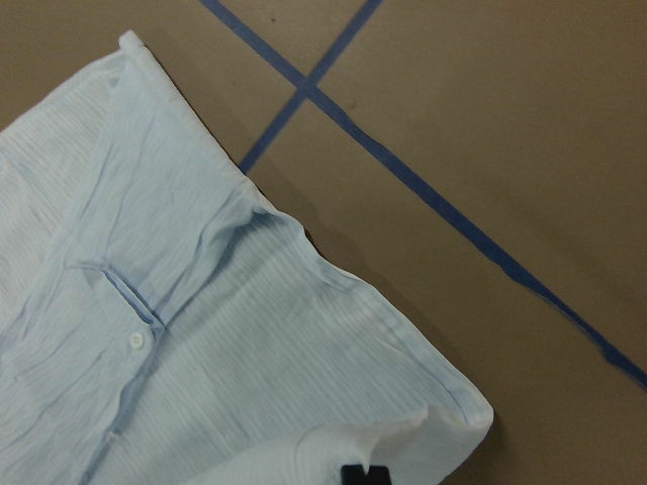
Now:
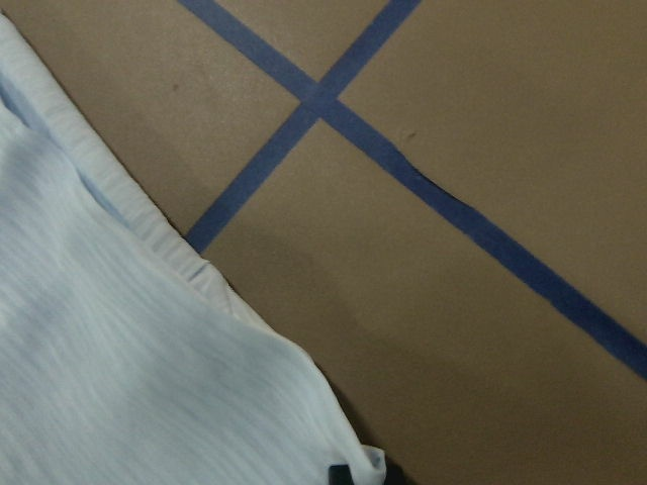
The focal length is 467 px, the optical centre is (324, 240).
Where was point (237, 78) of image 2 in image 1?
[265, 76]
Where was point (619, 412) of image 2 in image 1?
[449, 253]
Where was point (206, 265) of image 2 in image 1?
[247, 179]
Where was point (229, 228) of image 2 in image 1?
[259, 160]
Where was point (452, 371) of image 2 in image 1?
[366, 232]
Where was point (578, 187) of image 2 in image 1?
[439, 132]
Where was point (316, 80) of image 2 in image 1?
[305, 75]
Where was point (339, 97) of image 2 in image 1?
[317, 85]
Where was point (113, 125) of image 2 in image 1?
[203, 106]
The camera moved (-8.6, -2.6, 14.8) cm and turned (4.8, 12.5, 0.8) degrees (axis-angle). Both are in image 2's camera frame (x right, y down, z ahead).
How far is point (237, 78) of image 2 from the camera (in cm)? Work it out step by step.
Match in image 1: (265, 76)
Lens distortion: small
Corrected for the turn = (265, 76) rotated by (-4.8, -12.5, -0.8) degrees = (158, 113)
Shift in x = 158 - 237 = -79 px
Pixels from centre = 158 - 324 = -166 px
Depth = (focal length · move right - pixels from centre · move ahead) / shift = (467 · (-8.6) - (-166) · 14.8) / (-79) = (-4016.2 - (-2456.8)) / (-79) = -1559.4 / (-79) = 19.7 cm
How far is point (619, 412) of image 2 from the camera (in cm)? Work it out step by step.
Match in image 1: (449, 253)
Lens distortion: small
Corrected for the turn = (449, 253) rotated by (-4.8, -12.5, -0.8) degrees = (345, 290)
Shift in x = 345 - 619 = -274 px
Pixels from centre = 345 - 324 = 21 px
Depth = (focal length · move right - pixels from centre · move ahead) / shift = (467 · (-8.6) - 21 · 14.8) / (-274) = (-4016.2 - 310.8) / (-274) = -4327 / (-274) = 15.8 cm
